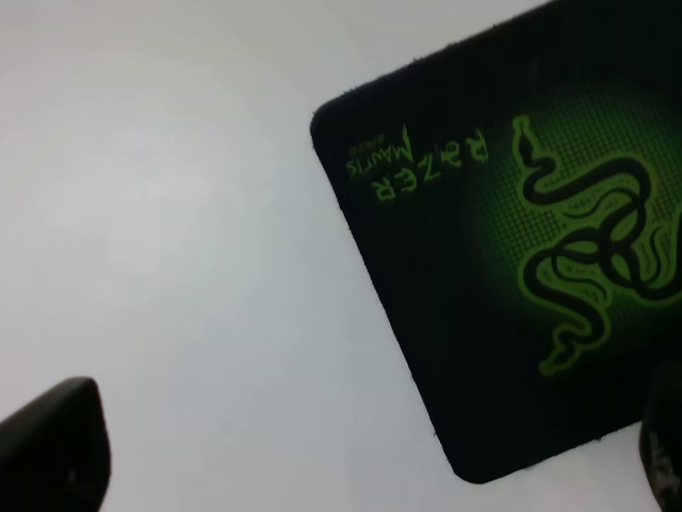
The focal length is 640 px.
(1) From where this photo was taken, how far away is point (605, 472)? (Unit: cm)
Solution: About 39.2cm.
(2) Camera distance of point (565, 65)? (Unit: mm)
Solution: Estimated at 377mm.
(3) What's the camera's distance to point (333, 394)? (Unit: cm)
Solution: It's about 39.8cm away.
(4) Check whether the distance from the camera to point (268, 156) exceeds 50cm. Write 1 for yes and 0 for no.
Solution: 0
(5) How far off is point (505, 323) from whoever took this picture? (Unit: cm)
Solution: The depth is 38.6cm.
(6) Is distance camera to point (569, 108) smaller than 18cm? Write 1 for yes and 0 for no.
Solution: 0
